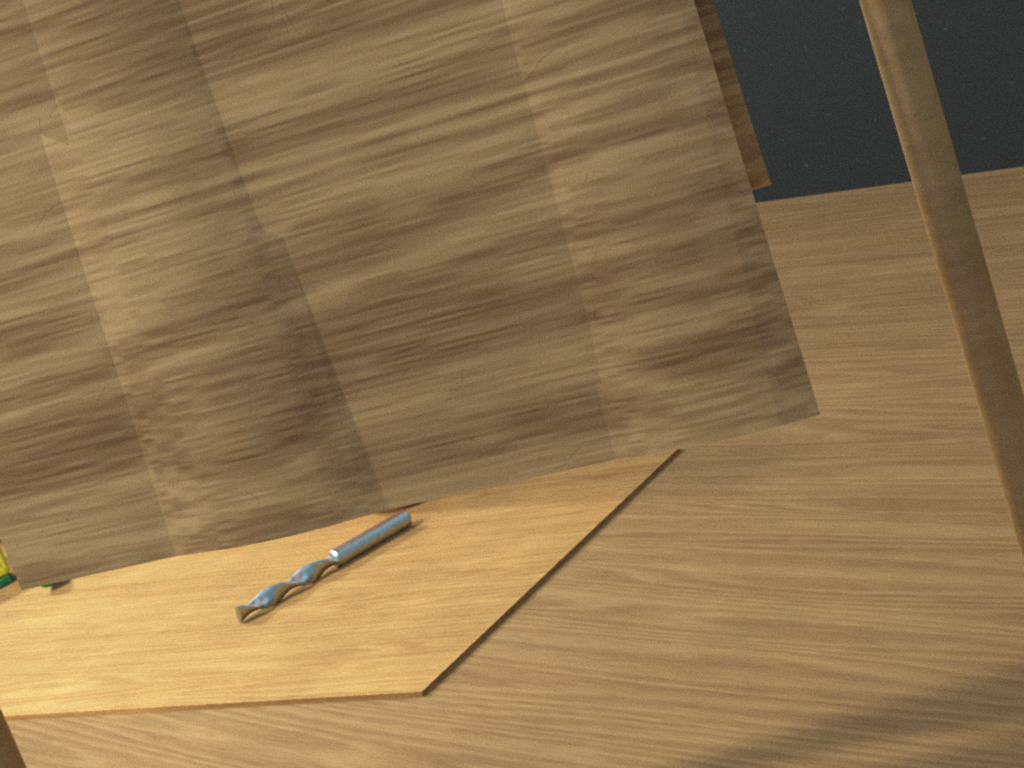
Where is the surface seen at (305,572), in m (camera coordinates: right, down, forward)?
(-0.108, 0.099, 1.021)

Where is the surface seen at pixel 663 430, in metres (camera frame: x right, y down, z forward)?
(0.044, 0.013, 0.564)

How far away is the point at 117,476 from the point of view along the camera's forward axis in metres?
0.631

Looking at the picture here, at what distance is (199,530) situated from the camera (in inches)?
24.63

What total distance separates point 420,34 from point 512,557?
0.446m

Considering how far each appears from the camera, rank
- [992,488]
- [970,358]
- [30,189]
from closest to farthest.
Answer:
1. [970,358]
2. [30,189]
3. [992,488]

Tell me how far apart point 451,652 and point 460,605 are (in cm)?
5.5

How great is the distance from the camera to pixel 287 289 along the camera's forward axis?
58.9 cm

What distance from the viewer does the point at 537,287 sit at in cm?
56.4

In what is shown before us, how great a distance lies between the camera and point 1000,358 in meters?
0.539

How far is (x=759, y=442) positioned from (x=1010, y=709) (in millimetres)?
364

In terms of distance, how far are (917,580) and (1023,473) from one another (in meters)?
0.236

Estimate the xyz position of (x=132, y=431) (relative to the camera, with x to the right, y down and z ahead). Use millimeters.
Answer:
(-121, 15, 624)

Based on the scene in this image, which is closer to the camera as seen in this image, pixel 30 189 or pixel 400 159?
pixel 400 159

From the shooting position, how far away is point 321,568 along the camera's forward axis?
1026mm

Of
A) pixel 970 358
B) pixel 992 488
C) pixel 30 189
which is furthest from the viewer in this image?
pixel 992 488

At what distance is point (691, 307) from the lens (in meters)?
0.549

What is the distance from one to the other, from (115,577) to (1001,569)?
0.588 meters

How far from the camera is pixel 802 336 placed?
3.829ft

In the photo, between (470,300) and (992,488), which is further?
(992,488)

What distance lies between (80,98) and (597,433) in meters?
0.186

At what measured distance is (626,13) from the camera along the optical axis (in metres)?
0.530
